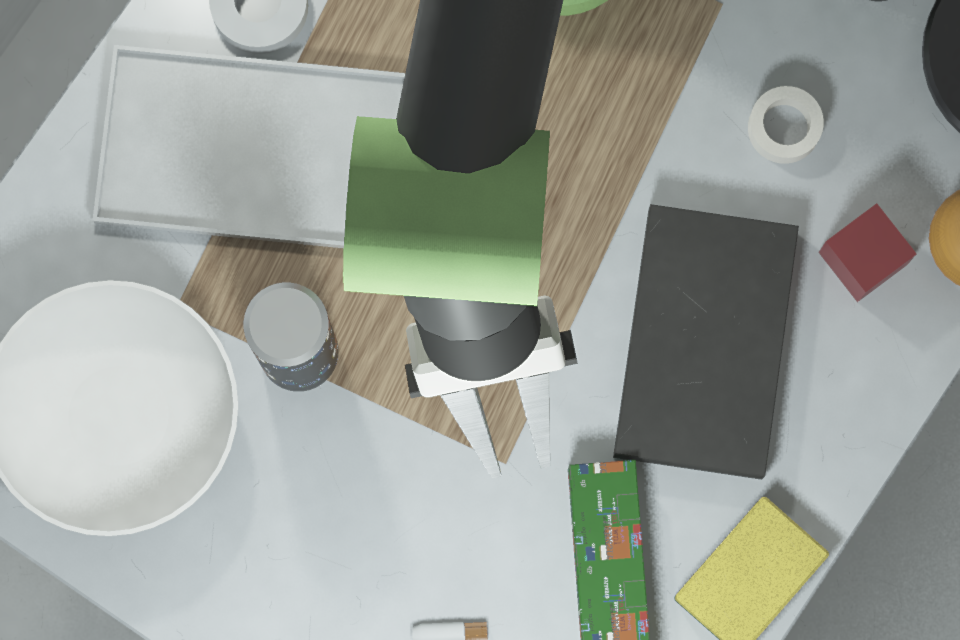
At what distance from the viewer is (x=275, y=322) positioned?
5.860 ft

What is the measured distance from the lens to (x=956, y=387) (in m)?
2.569

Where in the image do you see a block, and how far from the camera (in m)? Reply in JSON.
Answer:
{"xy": [867, 252], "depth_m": 1.886}

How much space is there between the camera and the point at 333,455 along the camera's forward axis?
1909mm

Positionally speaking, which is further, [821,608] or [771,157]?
[821,608]

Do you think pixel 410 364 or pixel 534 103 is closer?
pixel 534 103

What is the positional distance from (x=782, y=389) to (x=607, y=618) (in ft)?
0.649

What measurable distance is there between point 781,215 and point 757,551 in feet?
0.755

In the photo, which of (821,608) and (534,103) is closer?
(534,103)

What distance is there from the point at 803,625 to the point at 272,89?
0.847m

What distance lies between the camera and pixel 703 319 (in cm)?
189.7

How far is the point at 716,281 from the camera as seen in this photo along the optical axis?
190.1 cm

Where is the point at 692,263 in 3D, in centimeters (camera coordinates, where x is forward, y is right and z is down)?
(190.3, 14.1, -3.7)

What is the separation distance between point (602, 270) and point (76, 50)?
850 millimetres

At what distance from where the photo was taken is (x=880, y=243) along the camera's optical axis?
1.887m

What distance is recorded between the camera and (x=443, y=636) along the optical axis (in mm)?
1878

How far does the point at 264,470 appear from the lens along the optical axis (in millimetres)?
1908

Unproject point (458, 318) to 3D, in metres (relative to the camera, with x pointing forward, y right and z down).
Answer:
(1.401, -0.010, -0.001)

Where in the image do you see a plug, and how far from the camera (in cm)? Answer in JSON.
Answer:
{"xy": [450, 631], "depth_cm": 187.9}
